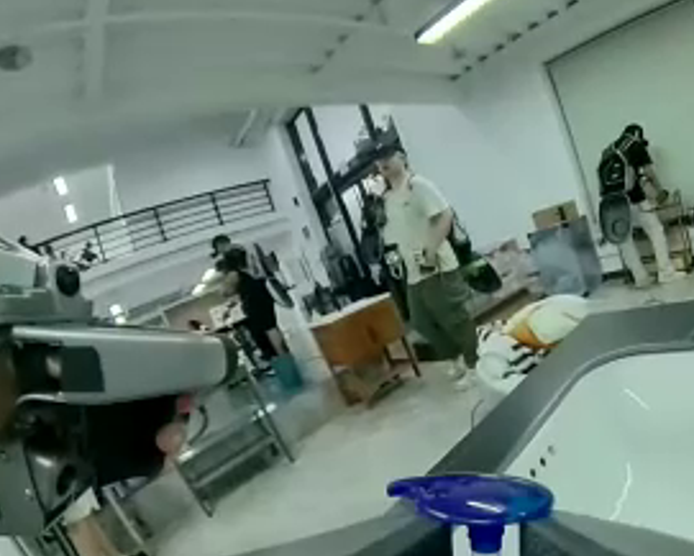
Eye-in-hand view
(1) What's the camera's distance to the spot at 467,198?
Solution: It's roughly 198.5 in from the lens.
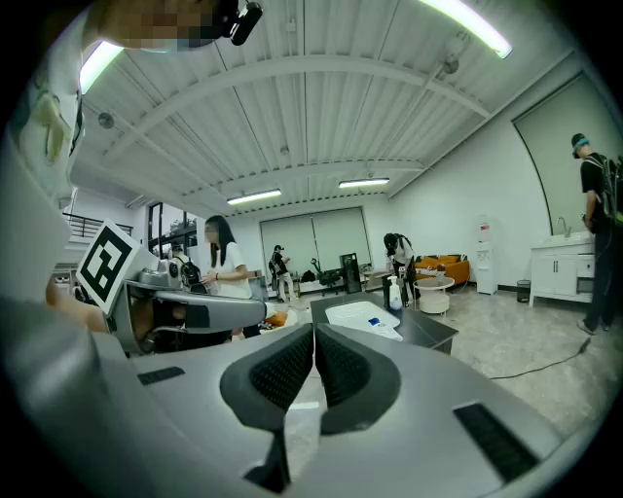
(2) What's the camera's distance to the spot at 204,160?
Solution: It's roughly 76.4 in from the lens.
